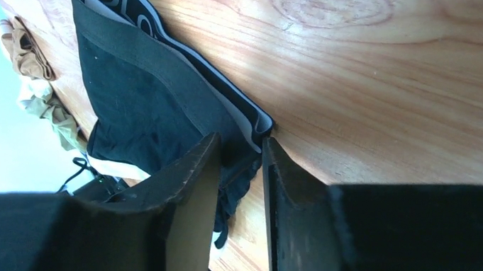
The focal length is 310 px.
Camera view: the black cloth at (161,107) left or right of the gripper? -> Left.
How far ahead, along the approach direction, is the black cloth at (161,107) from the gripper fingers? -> About 50 mm.
